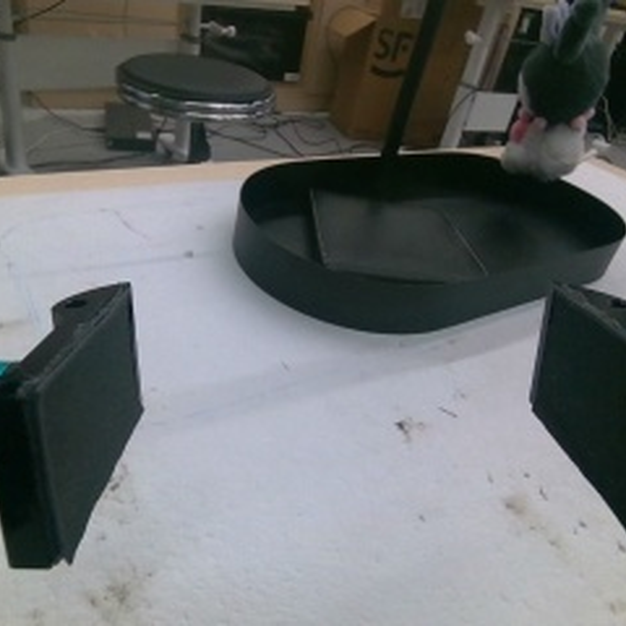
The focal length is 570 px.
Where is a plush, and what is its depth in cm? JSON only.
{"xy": [564, 69], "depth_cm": 39.2}
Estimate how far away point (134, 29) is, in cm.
189.9
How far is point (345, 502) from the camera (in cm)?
20.2
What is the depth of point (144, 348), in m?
0.252
